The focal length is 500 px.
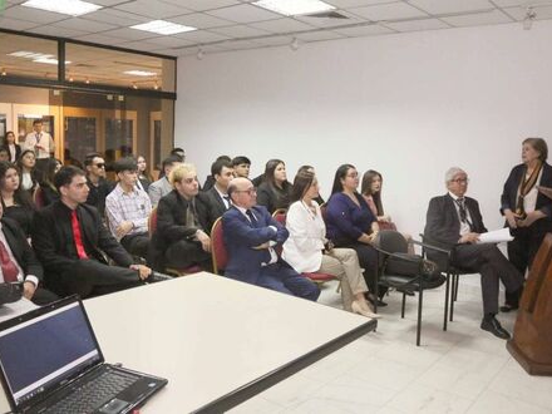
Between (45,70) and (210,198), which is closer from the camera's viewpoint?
(210,198)

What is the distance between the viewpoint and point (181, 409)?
1419mm

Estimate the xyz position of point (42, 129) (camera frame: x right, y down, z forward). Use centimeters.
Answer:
(-382, -126, 817)

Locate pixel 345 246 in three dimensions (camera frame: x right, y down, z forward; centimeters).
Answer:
(64, 36, 462)

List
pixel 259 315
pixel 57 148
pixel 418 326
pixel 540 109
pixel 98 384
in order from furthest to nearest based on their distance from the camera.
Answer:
pixel 57 148
pixel 540 109
pixel 418 326
pixel 259 315
pixel 98 384

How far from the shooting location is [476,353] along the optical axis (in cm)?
378

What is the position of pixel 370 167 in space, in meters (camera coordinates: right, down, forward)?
(1.20, -0.50, 6.40)

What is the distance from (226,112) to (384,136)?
2.68m

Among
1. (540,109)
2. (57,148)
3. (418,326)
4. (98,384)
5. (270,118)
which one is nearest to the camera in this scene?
(98,384)

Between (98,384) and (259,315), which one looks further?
(259,315)

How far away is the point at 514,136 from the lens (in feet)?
17.7

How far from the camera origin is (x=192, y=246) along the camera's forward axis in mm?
3985

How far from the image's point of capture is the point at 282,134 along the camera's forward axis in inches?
283

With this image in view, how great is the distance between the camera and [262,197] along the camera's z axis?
5.50 m

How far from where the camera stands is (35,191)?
5157 millimetres

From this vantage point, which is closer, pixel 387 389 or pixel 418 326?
pixel 387 389

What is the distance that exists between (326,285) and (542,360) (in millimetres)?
2453

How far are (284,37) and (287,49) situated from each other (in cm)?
52

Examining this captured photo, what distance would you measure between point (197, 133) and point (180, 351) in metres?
6.68

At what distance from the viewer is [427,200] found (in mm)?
6010

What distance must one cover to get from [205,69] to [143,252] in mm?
4390

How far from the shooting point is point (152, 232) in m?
4.21

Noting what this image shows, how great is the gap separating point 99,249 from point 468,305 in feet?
11.7
